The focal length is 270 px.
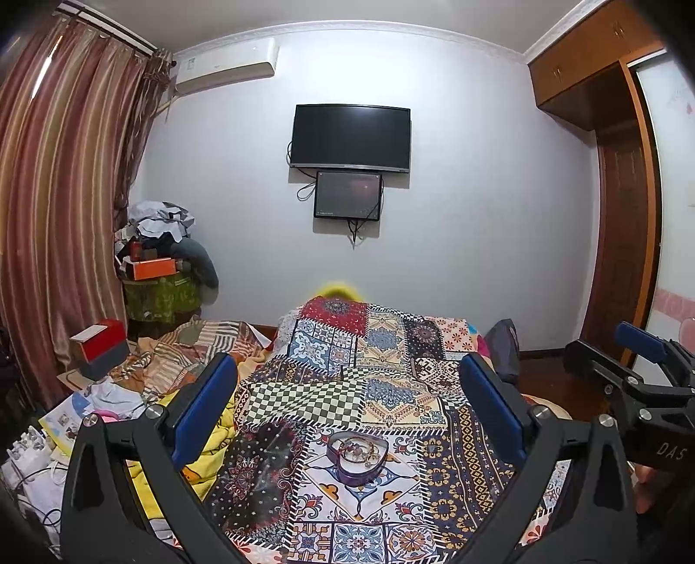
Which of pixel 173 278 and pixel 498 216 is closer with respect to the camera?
pixel 173 278

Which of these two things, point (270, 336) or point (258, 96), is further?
point (258, 96)

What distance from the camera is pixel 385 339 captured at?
0.898 m

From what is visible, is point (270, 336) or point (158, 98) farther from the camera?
point (158, 98)

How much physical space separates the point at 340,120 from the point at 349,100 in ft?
0.657

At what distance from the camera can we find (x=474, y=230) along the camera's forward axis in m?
1.587

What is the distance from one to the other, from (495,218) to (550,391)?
1296mm

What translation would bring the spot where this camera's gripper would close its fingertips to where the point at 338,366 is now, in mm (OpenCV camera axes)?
(-31, 227, 642)

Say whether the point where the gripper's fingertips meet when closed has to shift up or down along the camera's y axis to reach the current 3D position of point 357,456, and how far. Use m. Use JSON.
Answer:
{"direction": "down", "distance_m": 0.244}

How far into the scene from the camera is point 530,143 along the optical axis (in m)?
1.423

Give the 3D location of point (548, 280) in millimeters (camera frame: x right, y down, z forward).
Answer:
(1533, 10, 1625)

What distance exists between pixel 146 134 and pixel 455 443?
255.6cm

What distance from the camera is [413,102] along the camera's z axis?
1.426 metres

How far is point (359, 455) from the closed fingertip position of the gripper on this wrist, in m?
0.333

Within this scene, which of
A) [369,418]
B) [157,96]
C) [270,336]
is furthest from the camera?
[157,96]

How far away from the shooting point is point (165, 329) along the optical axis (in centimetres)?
134.5

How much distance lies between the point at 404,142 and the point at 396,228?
547 mm

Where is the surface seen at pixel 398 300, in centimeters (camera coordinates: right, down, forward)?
(32.5, 13.3, 171.5)

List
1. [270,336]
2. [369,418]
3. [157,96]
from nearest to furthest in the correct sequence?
1. [369,418]
2. [270,336]
3. [157,96]

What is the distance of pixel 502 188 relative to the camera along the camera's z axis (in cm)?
151.5

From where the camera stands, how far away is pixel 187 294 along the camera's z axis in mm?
1529

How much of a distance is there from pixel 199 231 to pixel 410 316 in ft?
4.967

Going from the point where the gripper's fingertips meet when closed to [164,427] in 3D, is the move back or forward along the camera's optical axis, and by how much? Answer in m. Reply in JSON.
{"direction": "back", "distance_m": 0.069}

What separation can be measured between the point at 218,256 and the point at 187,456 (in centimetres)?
184.8

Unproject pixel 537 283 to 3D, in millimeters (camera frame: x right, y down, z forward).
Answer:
(1418, 29, 1635)

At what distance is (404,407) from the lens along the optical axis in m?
0.483

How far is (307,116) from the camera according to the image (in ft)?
4.653
